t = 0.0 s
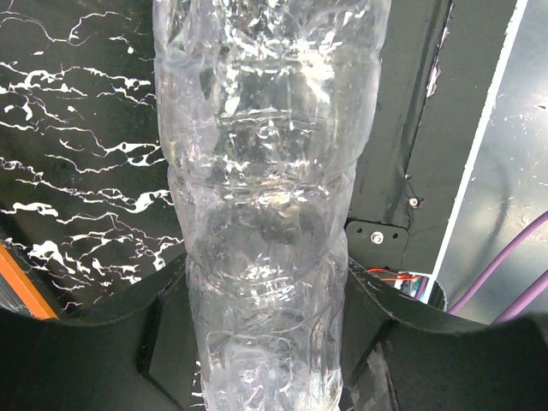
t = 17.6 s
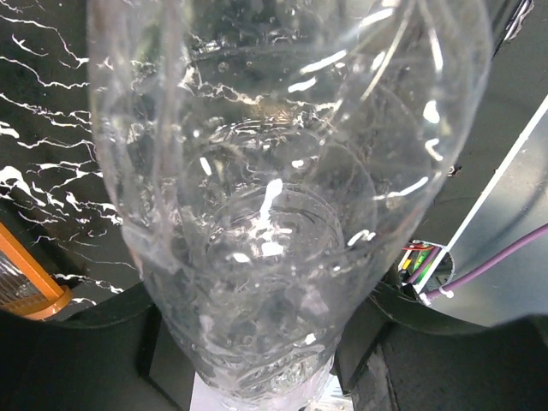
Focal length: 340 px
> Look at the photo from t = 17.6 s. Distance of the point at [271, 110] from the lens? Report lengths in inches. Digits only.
11.0
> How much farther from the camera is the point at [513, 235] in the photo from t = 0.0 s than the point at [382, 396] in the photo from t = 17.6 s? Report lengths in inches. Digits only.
11.3
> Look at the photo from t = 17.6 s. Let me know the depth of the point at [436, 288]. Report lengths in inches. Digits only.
15.3
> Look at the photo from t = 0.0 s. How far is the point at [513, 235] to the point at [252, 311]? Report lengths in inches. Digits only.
15.1
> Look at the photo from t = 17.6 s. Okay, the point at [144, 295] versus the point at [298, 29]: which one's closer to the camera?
point at [144, 295]
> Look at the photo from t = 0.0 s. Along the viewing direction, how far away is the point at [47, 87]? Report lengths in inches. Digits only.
13.6
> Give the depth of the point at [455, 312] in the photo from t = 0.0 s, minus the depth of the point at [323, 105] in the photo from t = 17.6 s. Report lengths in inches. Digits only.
4.3
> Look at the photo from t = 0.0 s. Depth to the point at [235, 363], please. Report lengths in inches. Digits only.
4.1
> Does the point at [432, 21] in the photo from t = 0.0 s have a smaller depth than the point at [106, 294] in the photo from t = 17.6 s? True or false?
True.
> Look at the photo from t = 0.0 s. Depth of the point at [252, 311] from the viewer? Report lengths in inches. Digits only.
3.9
